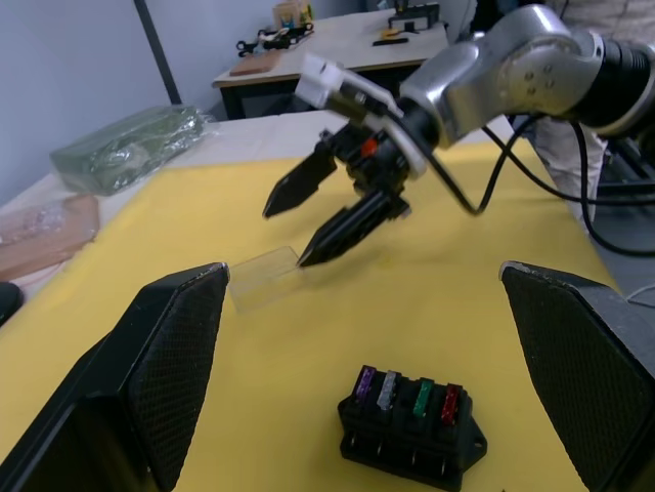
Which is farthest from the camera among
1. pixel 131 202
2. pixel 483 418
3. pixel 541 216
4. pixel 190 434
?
pixel 131 202

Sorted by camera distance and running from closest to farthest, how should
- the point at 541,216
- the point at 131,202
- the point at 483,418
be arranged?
1. the point at 483,418
2. the point at 541,216
3. the point at 131,202

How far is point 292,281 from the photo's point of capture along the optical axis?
33.7 centimetres

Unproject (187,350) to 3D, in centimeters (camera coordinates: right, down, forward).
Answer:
(-2.6, 1.9, 7.5)

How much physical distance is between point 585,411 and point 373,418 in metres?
0.151

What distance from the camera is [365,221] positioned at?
0.288 meters

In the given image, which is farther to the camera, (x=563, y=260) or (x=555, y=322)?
(x=563, y=260)

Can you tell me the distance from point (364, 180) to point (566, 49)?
0.510 feet

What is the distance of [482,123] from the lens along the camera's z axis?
299 mm

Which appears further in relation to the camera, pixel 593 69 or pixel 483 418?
pixel 593 69

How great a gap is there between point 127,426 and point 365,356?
0.219 m

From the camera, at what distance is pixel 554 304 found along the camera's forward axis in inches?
3.11

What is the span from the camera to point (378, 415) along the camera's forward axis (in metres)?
0.207

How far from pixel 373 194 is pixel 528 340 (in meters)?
0.204

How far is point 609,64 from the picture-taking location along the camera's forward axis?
0.906ft

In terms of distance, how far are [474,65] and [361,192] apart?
0.117m

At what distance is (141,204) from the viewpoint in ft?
1.735

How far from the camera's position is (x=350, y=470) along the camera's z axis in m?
0.211

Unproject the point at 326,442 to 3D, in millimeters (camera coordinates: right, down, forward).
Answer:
(-2, 108, 226)

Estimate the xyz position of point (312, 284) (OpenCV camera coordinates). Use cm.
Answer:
(-1.4, 3.0, 33.1)

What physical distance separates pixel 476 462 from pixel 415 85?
0.242m

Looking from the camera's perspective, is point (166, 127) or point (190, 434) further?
point (166, 127)

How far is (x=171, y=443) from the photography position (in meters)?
0.069
